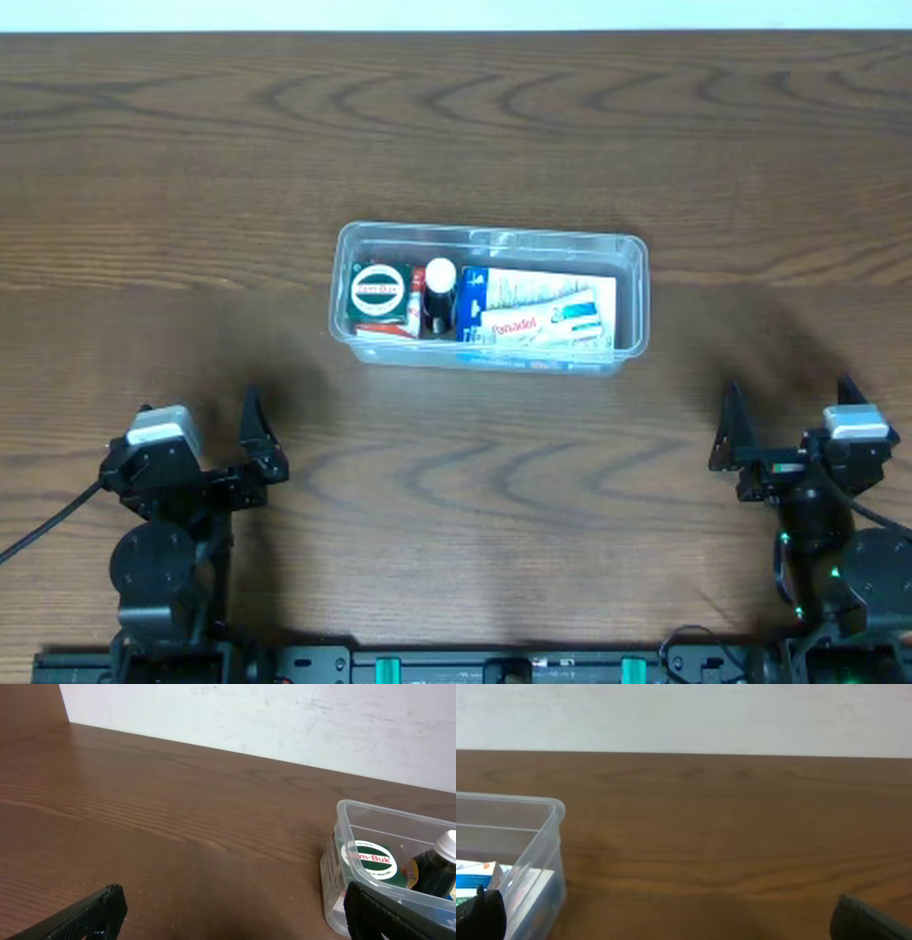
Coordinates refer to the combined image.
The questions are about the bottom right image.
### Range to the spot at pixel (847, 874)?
14.0 inches

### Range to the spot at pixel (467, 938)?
3.0 inches

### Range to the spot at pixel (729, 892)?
13.0 inches

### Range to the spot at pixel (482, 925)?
3.3 inches

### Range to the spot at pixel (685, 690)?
21.5 inches

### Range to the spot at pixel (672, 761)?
22.7 inches

